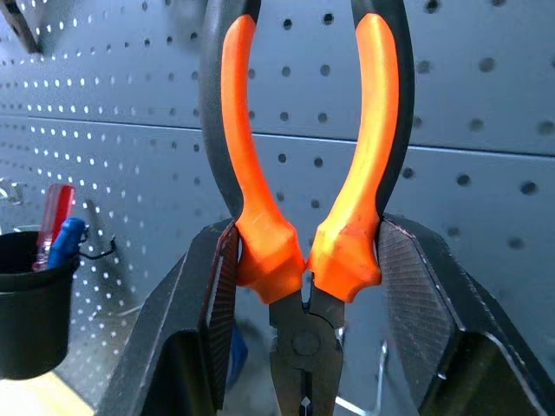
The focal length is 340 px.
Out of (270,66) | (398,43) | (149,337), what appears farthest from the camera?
(270,66)

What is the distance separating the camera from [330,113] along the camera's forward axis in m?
0.182

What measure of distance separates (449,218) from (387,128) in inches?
3.89

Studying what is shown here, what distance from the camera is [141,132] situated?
27.6 centimetres

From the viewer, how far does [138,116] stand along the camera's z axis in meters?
0.274

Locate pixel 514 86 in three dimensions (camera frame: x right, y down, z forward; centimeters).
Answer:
(9.6, -4.8, 13.8)

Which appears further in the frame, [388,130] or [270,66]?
[270,66]

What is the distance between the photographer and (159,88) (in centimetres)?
25.5

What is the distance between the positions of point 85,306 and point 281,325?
1.326 ft

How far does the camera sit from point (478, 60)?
0.142 meters

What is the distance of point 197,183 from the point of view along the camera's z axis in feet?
0.826

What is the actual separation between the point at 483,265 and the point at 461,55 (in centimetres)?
9.5

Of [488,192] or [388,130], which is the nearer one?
[388,130]

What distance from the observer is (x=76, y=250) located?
0.298m

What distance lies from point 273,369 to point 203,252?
0.045 m

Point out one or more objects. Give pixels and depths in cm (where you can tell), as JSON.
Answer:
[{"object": "black cup", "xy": [26, 303]}, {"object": "gripped pliers", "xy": [270, 241], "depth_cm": 8.9}]

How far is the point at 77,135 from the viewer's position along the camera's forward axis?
33.4 cm

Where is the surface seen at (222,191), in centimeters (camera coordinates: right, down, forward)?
(-1.4, -0.3, 8.9)
